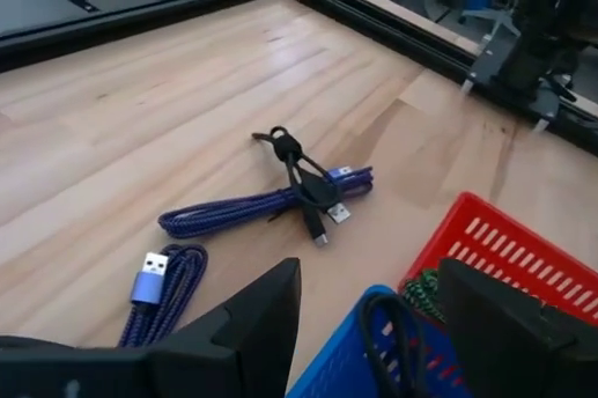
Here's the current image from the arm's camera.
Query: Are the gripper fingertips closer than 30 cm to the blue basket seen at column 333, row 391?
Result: yep
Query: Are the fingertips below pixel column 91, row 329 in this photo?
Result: nope
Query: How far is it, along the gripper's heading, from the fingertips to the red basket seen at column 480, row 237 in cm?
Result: approximately 14.6 cm
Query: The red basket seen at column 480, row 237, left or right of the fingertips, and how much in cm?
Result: right by 9.0 cm
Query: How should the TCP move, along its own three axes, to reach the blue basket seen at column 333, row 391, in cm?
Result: left by 1.3 cm, down by 10.5 cm, forward by 6.1 cm
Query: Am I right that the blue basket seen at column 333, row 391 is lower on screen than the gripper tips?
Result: yep
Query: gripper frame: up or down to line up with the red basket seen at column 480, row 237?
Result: down
